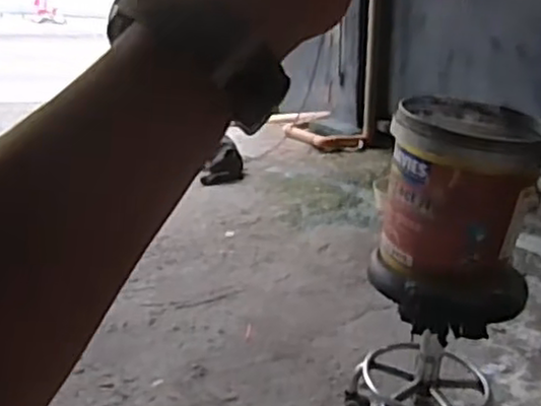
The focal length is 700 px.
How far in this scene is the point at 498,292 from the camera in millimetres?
1385

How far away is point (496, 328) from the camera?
2.117 metres

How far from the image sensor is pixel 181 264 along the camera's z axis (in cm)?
260.0

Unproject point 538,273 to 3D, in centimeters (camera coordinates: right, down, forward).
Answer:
(96.6, 25.4, 251.5)

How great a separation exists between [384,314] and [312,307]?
24.1 cm

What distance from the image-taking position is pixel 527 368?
190.1cm

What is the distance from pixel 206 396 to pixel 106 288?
1558 millimetres

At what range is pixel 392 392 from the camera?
1.630 metres

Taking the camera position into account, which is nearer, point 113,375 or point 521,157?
point 521,157

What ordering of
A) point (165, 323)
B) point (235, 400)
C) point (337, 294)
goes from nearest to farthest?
point (235, 400) → point (165, 323) → point (337, 294)

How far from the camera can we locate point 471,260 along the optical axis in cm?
135.7

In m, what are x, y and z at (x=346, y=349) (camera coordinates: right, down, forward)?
(0.223, 0.430, 2.042)

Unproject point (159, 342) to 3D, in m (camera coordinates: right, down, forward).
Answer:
(-0.329, 0.415, 2.064)

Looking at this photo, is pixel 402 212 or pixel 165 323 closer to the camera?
pixel 402 212

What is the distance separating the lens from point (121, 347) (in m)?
2.068

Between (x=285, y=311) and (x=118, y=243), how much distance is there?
6.552 ft

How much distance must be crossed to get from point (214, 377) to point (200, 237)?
3.356 feet

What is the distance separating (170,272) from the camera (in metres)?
2.551

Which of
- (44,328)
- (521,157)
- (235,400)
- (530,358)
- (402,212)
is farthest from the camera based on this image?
(530,358)

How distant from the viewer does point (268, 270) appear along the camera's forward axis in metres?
2.534

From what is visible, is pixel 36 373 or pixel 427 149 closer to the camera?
pixel 36 373

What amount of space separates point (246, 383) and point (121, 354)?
16.49 inches

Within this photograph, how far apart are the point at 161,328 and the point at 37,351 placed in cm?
195.4
